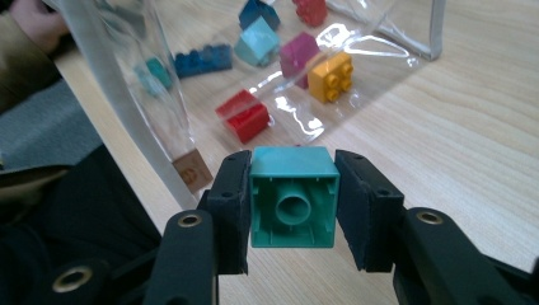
Viewing this photo upside down, on which side of the yellow plastic block seen at x=329, y=75 does the red square plastic block seen at x=245, y=123 appear: right or left?
=> right
If a detector's box for the yellow plastic block seen at x=329, y=75 landed squarely on the red square plastic block seen at x=245, y=123, is the box displaced to the left or right of where it belongs?
=> left
If the teal square plastic building block seen at x=294, y=176 and the yellow plastic block seen at x=329, y=75 swapped places, would the teal square plastic building block seen at x=294, y=176 look smaller to the camera afterward?
=> yes
